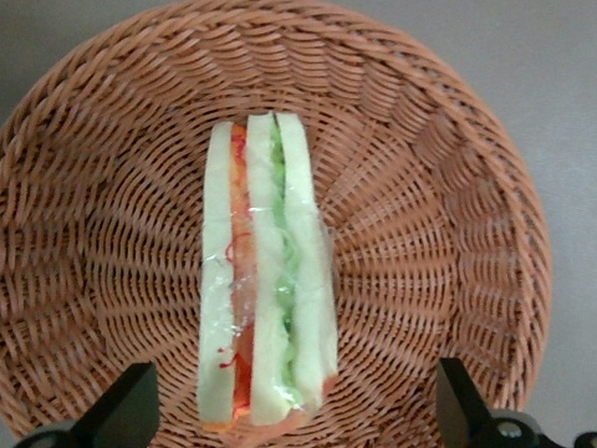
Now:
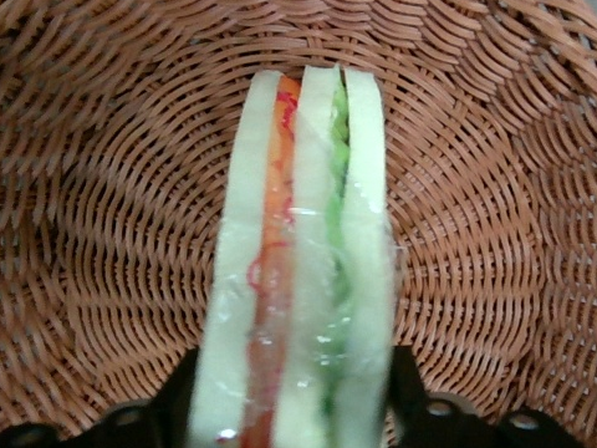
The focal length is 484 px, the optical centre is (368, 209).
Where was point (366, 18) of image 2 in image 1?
[289, 76]
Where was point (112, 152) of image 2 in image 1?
[120, 197]
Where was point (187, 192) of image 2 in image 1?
[176, 218]
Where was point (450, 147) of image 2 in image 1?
[365, 159]
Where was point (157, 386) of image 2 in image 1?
[171, 373]
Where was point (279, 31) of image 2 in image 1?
[229, 93]
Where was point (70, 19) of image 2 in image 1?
[83, 106]
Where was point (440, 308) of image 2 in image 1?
[376, 281]
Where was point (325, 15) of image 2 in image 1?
[260, 78]
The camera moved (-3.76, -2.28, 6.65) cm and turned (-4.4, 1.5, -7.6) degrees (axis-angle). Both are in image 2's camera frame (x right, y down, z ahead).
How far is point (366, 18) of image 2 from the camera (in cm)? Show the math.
Same point in image 1: (289, 76)
Lens distortion: small
Corrected for the turn = (289, 76) rotated by (4.4, -1.5, 7.6) degrees = (295, 24)
Shift in x = 295 - 366 = -71 px
Pixels from centre = 295 - 368 = -73 px
Depth = (focal length * move right - pixels from centre * move ahead) / shift = (484 * (-3.76) - (-73) * 6.65) / (-71) = (-1819.84 - (-485.45)) / (-71) = -1334.39 / (-71) = 18.8 cm
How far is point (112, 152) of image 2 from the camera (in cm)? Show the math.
Same point in image 1: (120, 197)
Lens distortion: small
Corrected for the turn = (120, 197) rotated by (4.4, -1.5, 7.6) degrees = (108, 125)
Shift in y = 125 - 152 = -27 px
Pixels from centre = 125 - 209 = -84 px
Depth = (focal length * move down - pixels from centre * move ahead) / shift = (484 * (-2.28) - (-84) * 6.65) / (-27) = (-1103.52 - (-558.6)) / (-27) = -544.92 / (-27) = 20.2 cm
